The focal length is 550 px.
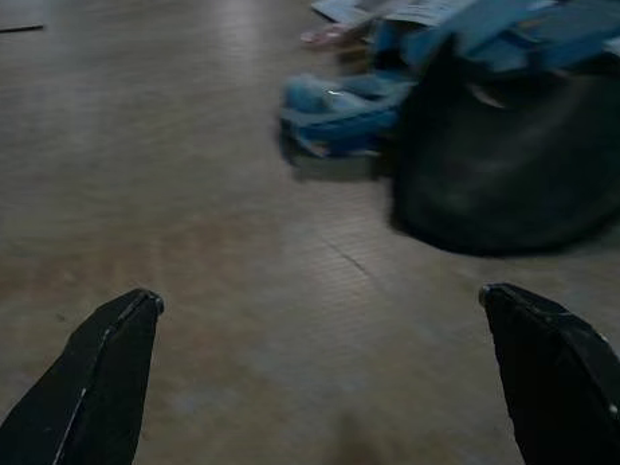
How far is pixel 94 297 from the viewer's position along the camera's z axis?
18.1cm

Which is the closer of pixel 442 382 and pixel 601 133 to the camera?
pixel 442 382

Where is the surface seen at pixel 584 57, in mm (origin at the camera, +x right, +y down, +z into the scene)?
(136, -87, 278)

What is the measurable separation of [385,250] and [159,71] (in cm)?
18.5

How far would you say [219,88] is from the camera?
11.33 inches

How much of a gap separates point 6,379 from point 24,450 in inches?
4.30

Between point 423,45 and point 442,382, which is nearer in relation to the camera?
point 442,382

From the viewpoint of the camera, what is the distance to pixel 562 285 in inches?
7.10

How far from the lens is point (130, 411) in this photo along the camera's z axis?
8.7 cm

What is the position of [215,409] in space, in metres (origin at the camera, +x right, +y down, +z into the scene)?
(-0.026, 0.048, 0.148)

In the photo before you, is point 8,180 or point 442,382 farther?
point 8,180

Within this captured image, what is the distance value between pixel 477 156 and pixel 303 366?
11.7cm

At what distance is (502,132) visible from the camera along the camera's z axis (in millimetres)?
233

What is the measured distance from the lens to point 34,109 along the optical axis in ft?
0.917

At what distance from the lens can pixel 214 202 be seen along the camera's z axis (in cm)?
21.6

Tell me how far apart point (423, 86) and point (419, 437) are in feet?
0.476

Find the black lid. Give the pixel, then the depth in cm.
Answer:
(521, 175), 21.4 cm

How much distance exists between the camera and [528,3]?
0.317 metres
